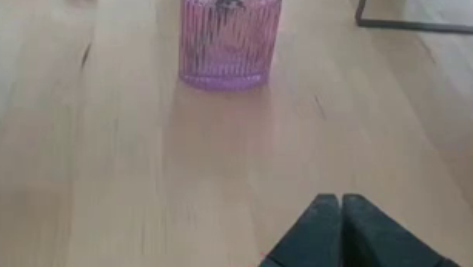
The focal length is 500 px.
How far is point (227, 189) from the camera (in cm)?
29.2
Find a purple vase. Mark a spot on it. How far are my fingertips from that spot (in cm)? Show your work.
Where the fingertips would meet: pixel (343, 219), depth ≈ 10.9 cm
Purple vase: pixel (230, 8), depth ≈ 30.0 cm
Forward = object depth - fingertip depth = 30.0 - 10.9 = 19.1 cm
Right of the fingertips ≈ -4.9 cm
Down from the fingertips ≈ -9.4 cm
Total distance = √(forward² + right² + down²) = √(19.1² + (-4.9)² + (-9.4)²) = 21.8 cm
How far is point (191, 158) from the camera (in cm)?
30.4
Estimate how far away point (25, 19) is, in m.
0.38
